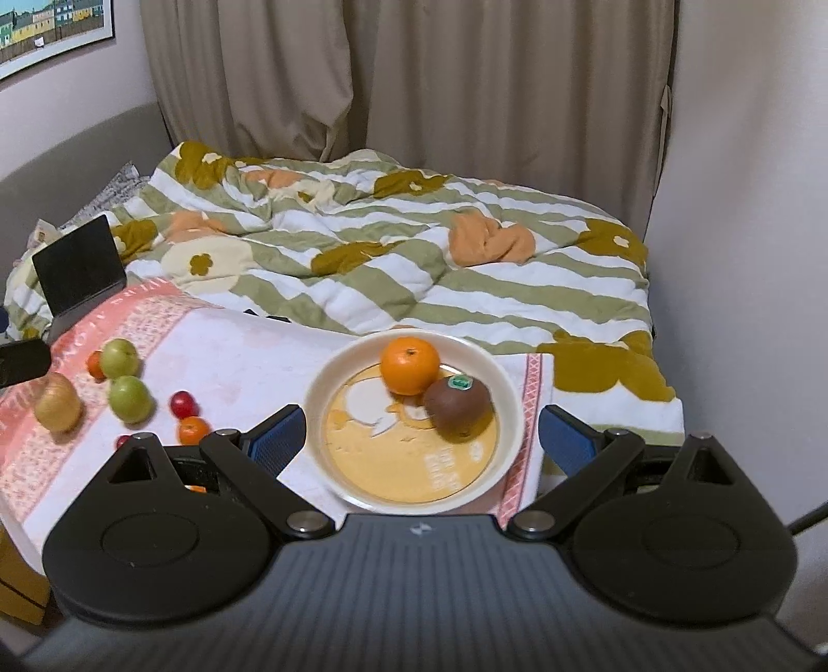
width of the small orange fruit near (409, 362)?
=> 2.2 inches or so.
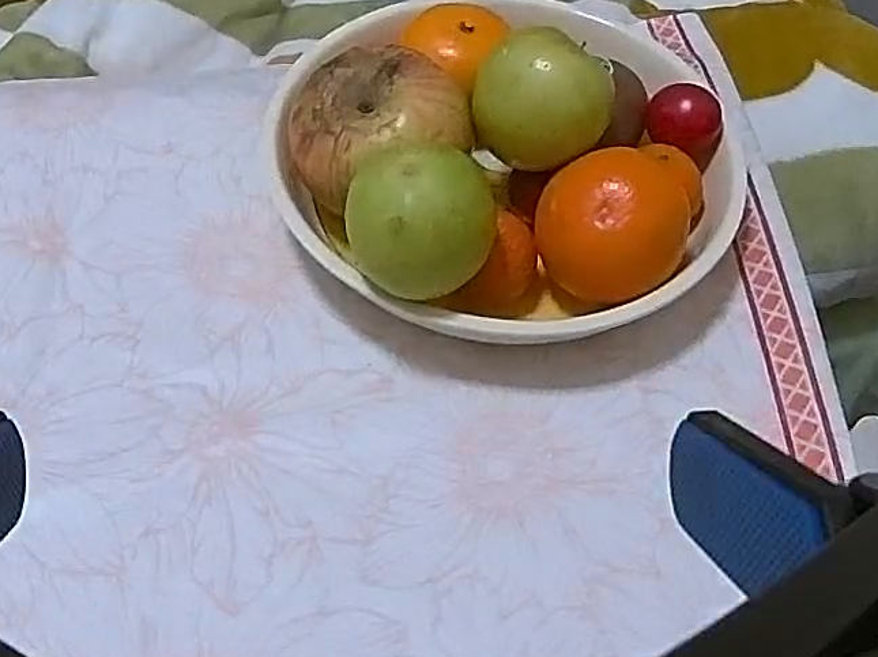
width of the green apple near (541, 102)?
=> 2.0 inches or so.
